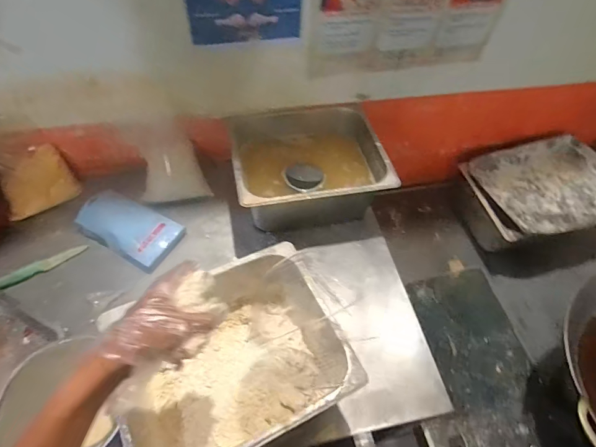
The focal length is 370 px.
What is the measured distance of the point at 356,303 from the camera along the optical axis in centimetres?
74.7

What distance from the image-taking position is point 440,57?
2.690 ft

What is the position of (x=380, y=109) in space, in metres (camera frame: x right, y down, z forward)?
(0.234, -0.326, 1.058)

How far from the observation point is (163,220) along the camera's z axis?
81.5 centimetres

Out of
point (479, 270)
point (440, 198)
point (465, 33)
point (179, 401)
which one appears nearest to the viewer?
point (179, 401)

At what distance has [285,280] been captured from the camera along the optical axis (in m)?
0.72

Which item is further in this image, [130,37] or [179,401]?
[130,37]

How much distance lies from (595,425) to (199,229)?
0.79 metres

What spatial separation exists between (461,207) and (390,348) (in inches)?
24.35

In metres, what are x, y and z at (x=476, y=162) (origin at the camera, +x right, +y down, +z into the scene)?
(0.545, -0.186, 1.130)

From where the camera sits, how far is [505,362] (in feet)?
2.94

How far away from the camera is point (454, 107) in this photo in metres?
1.06

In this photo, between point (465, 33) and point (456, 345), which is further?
point (456, 345)

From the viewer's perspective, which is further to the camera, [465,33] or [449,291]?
[449,291]

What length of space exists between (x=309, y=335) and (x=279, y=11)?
60.3cm

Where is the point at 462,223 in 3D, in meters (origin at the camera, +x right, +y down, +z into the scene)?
(0.508, 0.001, 1.147)

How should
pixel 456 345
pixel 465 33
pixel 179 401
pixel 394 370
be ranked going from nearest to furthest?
pixel 179 401 → pixel 394 370 → pixel 465 33 → pixel 456 345

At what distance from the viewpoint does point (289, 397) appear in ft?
1.93

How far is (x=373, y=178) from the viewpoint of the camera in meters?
0.84

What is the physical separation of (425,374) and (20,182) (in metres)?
0.90

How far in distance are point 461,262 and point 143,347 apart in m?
0.92

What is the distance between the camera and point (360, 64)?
31.83 inches

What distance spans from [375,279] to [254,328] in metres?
0.27
